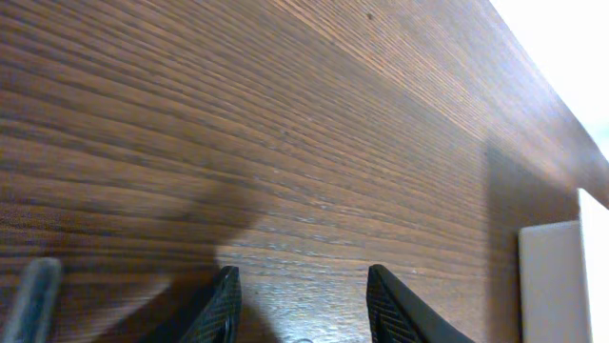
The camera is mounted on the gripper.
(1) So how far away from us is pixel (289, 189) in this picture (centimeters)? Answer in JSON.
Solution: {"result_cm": 11.9}
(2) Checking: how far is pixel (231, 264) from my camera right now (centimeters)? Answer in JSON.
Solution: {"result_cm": 10.0}
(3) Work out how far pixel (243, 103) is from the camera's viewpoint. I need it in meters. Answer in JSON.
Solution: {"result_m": 0.109}
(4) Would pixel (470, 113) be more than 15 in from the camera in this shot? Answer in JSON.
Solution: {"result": false}
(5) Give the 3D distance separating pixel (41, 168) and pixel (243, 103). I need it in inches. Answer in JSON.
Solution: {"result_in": 2.3}
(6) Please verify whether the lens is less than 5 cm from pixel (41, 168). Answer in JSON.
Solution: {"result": false}
